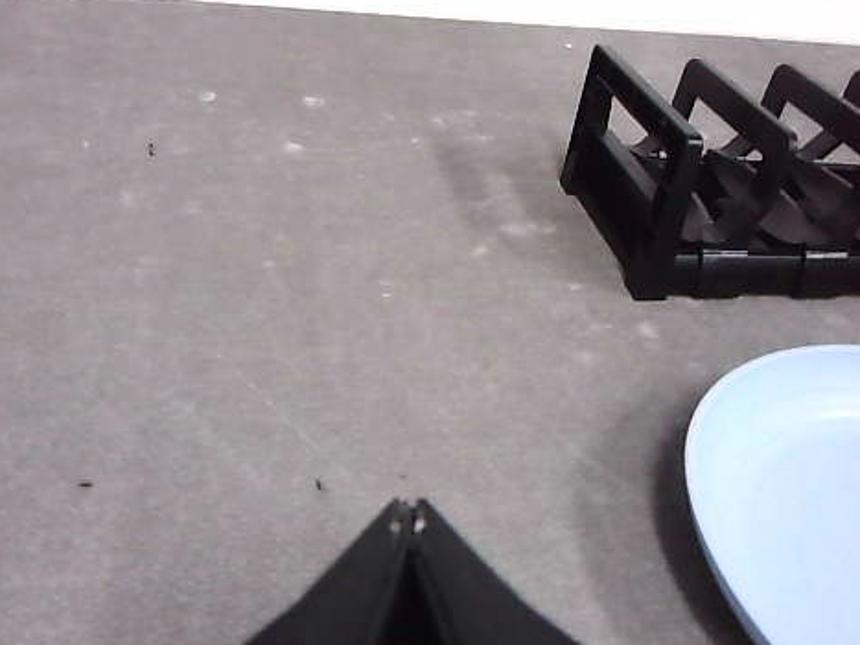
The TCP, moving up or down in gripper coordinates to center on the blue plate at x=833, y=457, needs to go 7.0 cm down.
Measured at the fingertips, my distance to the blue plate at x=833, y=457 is 23.4 cm.
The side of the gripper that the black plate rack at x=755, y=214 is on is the right.
